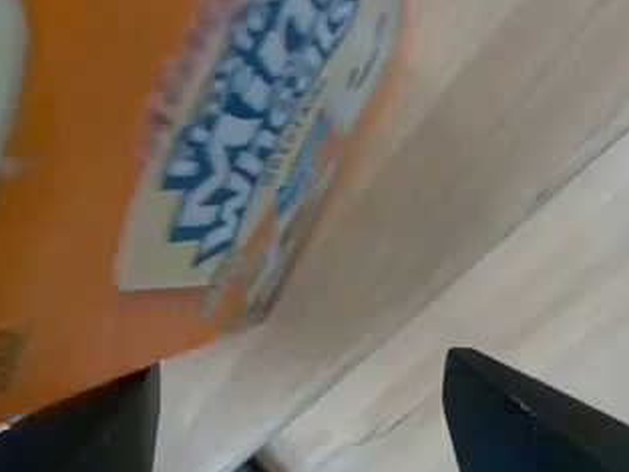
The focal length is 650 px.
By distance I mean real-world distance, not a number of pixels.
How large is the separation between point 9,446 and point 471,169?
11.5 centimetres

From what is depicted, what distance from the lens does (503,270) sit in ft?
0.96

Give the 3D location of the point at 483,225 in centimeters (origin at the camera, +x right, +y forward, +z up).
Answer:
(3.7, 15.1, 0.2)

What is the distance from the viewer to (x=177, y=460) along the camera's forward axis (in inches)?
6.14

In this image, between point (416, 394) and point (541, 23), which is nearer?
point (541, 23)

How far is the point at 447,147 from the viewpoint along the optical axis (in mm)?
152

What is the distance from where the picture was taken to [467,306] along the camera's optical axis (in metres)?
0.29

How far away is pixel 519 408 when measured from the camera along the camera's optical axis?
0.08 meters

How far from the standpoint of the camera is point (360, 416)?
0.972ft

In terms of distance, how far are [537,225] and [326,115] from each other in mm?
199

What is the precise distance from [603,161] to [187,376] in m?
0.21

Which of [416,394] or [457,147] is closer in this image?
[457,147]

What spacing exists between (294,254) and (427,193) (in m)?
0.03

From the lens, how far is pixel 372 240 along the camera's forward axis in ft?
0.50

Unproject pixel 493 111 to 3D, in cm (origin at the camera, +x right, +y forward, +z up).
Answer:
(3.9, 15.1, 2.8)

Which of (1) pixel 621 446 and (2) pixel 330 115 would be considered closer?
(1) pixel 621 446

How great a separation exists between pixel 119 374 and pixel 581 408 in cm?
6.0

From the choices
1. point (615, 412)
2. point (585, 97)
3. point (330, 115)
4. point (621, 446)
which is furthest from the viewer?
point (615, 412)

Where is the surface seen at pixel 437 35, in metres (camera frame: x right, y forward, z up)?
(0.027, 0.153, 0.045)

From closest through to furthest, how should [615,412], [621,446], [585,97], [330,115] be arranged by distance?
[621,446]
[330,115]
[585,97]
[615,412]

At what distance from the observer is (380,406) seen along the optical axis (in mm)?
295

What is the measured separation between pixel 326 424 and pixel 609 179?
0.16 m

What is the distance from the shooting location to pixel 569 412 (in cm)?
8.4
